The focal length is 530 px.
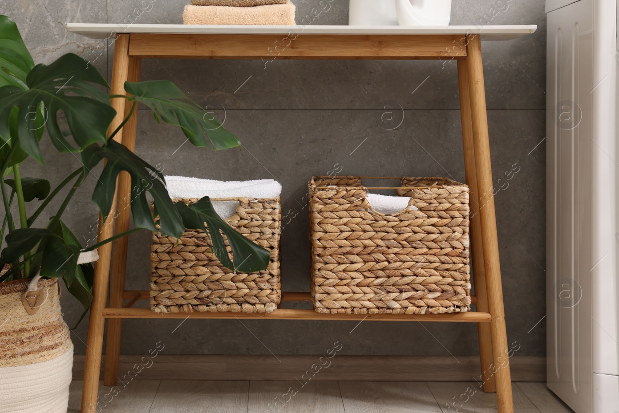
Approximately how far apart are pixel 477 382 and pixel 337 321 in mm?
413

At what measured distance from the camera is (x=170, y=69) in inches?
55.7

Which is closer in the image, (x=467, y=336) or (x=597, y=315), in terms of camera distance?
(x=597, y=315)

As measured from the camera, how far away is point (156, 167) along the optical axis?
56.2 inches

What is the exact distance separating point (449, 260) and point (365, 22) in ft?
1.99

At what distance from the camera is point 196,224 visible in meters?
1.03

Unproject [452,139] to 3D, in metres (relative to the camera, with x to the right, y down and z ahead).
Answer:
(0.39, -0.18, 1.44)

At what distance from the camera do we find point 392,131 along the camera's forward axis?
4.72 feet

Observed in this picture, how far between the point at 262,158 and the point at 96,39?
20.8 inches

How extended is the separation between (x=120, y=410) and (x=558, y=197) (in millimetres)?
1167

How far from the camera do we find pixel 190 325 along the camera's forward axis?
4.77 feet

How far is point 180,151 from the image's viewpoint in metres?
1.43

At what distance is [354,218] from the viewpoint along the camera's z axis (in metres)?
1.15

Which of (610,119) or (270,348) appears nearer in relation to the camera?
(610,119)

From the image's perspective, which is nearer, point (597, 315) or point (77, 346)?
point (597, 315)

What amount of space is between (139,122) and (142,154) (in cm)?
9

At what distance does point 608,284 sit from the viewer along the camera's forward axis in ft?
3.77

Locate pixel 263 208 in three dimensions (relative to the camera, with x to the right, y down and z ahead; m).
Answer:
(-0.10, 0.01, 1.15)

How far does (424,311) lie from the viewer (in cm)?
116

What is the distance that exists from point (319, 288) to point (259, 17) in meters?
0.63

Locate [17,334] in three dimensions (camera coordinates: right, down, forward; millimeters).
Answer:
(-574, 252, 1040)
